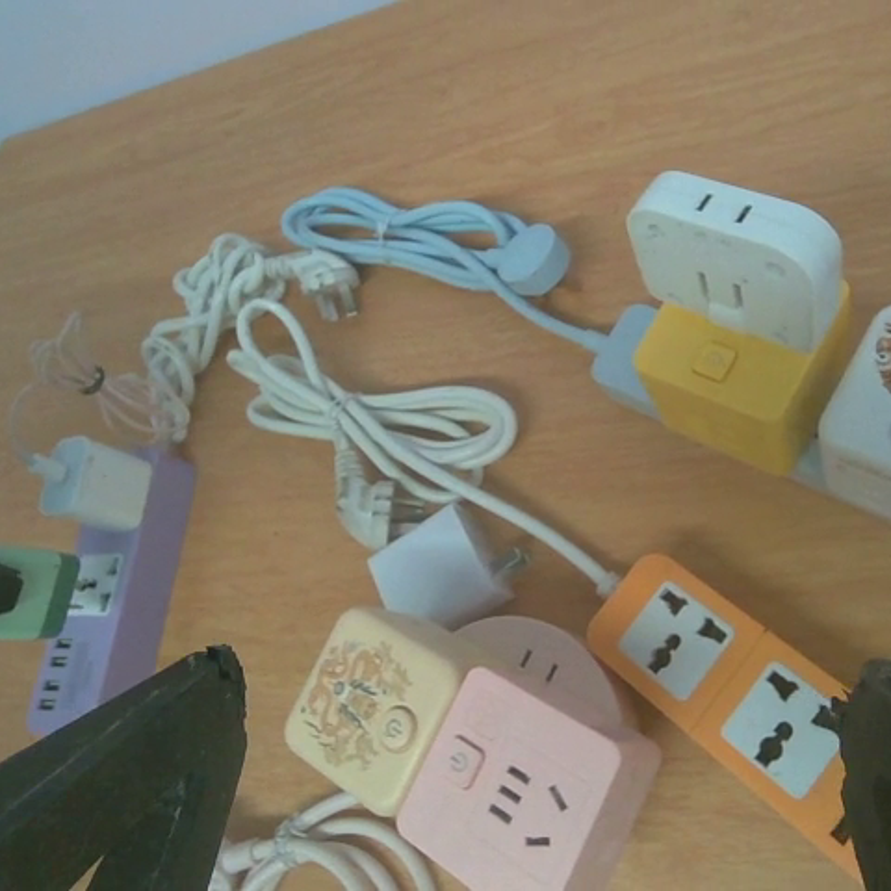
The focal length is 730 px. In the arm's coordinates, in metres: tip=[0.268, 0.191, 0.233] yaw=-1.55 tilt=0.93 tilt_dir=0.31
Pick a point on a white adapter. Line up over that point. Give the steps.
White adapter: pixel (747, 258)
Going straight down, the gripper lands at: (738, 742)
Offset right in the image ≈ 0.030 m
Offset up in the image ≈ 0.126 m
Image right, in the arm's axes = (cos(yaw), sin(yaw)) = (cos(-1.55), sin(-1.55)) = (0.021, -1.000)
Image up, in the arm's axes = (-sin(yaw), cos(yaw)) = (1.000, 0.021)
Move = offset right * image right + offset up * image up = 0.030 * (0.021, -1.000) + 0.126 * (1.000, 0.021) = (0.127, -0.027) m
Goal = tip + move = (0.268, 0.191) + (0.127, -0.027) = (0.395, 0.164) m
Distance to move = sqrt(0.127^2 + (-0.027)^2) = 0.130 m
Lined up already (within 0.02 m)? 0.130 >= 0.02, so no
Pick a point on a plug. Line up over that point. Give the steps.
Plug: pixel (548, 789)
Going straight down, the gripper lands at: (738, 742)
Offset right in the image ≈ -0.051 m
Offset up in the image ≈ -0.014 m
Image right, in the arm's axes = (cos(yaw), sin(yaw)) = (cos(-1.55), sin(-1.55)) = (0.021, -1.000)
Image up, in the arm's axes = (-sin(yaw), cos(yaw)) = (1.000, 0.021)
Move = offset right * image right + offset up * image up = -0.051 * (0.021, -1.000) + (-0.014) * (1.000, 0.021) = (-0.015, 0.051) m
Goal = tip + move = (0.268, 0.191) + (-0.015, 0.051) = (0.253, 0.242) m
Distance to move = sqrt((-0.015)^2 + 0.051^2) = 0.053 m
Lined up already (within 0.02 m)? 0.053 >= 0.02, so no
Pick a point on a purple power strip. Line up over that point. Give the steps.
Purple power strip: pixel (103, 650)
Going straight down, the gripper lands at: (738, 742)
Offset right in the image ≈ -0.320 m
Offset up in the image ≈ 0.047 m
Image right, in the arm's axes = (cos(yaw), sin(yaw)) = (cos(-1.55), sin(-1.55)) = (0.021, -1.000)
Image up, in the arm's axes = (-sin(yaw), cos(yaw)) = (1.000, 0.021)
Move = offset right * image right + offset up * image up = -0.320 * (0.021, -1.000) + 0.047 * (1.000, 0.021) = (0.040, 0.321) m
Goal = tip + move = (0.268, 0.191) + (0.040, 0.321) = (0.308, 0.512) m
Distance to move = sqrt(0.040^2 + 0.321^2) = 0.323 m
Lined up already (within 0.02 m)? 0.323 >= 0.02, so no
